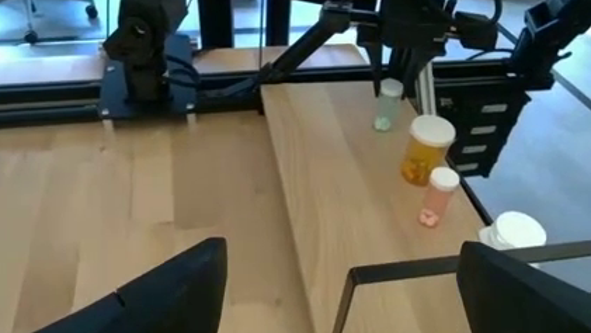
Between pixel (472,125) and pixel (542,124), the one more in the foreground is pixel (472,125).
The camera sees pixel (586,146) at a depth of 204 cm.
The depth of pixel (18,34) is 232 cm.
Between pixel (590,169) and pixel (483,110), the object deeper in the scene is pixel (590,169).
